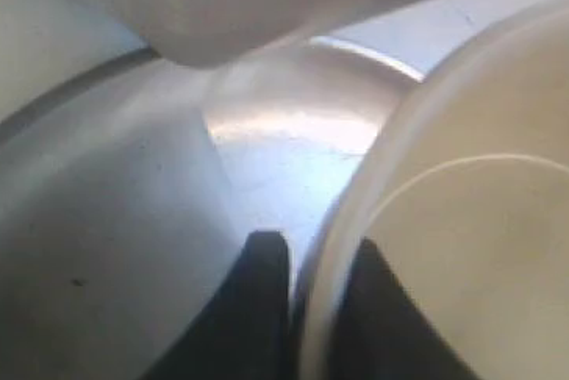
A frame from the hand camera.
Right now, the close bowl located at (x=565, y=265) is 6.9 centimetres from the gripper tips.
